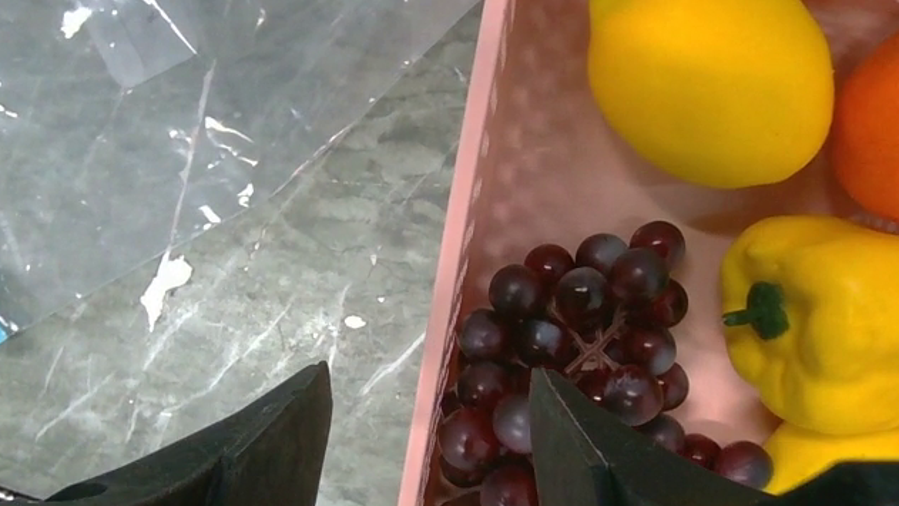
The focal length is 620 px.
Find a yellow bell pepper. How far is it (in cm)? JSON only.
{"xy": [868, 318], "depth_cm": 18.5}
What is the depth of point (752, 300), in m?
0.220
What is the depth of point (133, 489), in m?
0.073
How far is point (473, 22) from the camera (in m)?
0.237
